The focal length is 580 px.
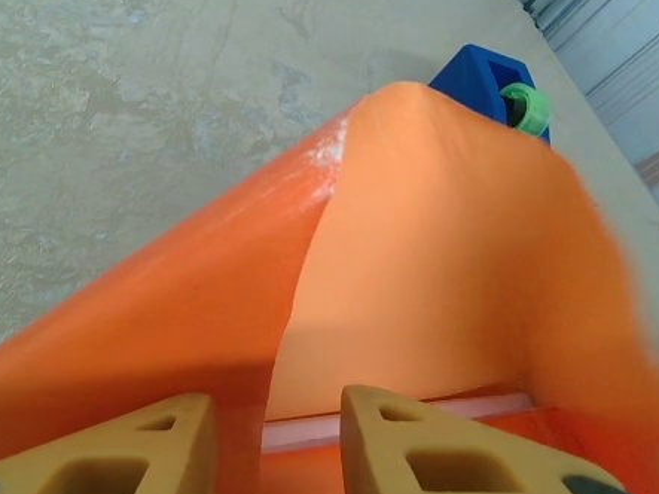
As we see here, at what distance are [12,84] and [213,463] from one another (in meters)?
0.28

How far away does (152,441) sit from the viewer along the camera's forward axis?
0.07 m

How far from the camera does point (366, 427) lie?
0.260 feet

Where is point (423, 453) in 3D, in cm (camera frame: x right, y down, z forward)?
(1.1, 2.5, 7.5)

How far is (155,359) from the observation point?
0.08 metres

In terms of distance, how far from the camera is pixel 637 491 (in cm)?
12.0

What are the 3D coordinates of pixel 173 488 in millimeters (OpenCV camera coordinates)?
(-17, 27, 64)

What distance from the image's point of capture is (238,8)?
1.374 ft

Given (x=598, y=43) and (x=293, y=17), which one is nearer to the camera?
(x=293, y=17)

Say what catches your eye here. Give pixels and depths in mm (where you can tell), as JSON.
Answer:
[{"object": "gift box", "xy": [439, 252]}, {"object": "blue plastic tape dispenser", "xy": [487, 95], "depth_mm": 396}]

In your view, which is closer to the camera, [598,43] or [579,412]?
[579,412]

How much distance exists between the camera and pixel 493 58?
0.42 meters

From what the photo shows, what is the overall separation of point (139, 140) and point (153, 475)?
275 mm

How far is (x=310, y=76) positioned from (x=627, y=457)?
34.7 cm

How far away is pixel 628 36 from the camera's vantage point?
0.68 meters

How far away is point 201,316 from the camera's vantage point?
0.269 feet

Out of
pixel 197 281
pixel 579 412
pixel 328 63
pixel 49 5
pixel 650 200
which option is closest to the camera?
pixel 197 281

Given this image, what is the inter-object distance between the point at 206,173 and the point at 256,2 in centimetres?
18.3
